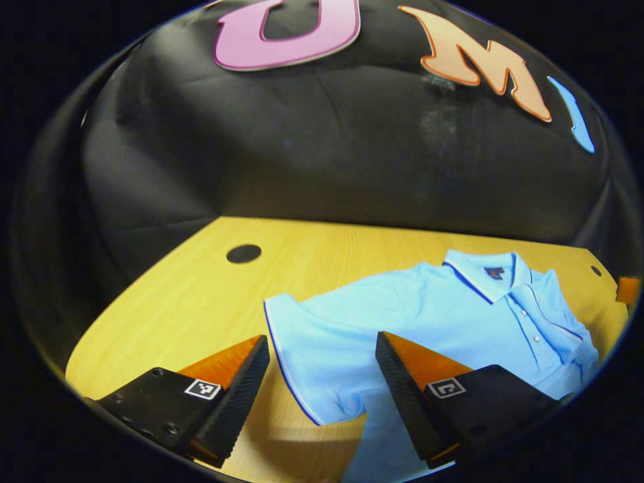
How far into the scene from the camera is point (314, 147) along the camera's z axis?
11.36 inches

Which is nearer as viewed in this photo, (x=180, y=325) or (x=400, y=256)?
(x=180, y=325)

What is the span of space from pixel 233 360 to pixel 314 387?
2.58 inches

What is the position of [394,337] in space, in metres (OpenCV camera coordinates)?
(0.051, 0.077, 0.131)

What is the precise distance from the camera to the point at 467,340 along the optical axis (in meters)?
0.15

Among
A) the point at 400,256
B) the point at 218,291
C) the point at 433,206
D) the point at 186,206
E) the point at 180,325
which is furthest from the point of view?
the point at 186,206

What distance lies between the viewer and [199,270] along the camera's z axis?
0.24m

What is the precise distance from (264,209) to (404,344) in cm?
32.3

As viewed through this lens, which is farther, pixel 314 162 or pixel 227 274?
pixel 314 162

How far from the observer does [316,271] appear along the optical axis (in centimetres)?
25.7

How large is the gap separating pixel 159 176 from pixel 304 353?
1.396 feet

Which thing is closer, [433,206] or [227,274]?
[227,274]

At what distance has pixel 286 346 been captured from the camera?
15.2 centimetres

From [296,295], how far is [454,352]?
0.559ft

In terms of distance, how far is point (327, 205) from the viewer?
1.128 ft

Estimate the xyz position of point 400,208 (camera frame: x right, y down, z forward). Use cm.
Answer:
(12.8, -6.2, 33.0)

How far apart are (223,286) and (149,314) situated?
101mm

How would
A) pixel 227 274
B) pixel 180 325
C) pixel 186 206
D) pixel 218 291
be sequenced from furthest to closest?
1. pixel 186 206
2. pixel 227 274
3. pixel 218 291
4. pixel 180 325

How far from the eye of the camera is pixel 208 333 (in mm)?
163

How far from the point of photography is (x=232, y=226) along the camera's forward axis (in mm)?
352

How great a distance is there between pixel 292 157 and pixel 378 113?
0.15 meters

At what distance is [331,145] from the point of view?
0.933 ft

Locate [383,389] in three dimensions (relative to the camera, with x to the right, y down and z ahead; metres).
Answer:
(0.044, 0.121, 0.116)
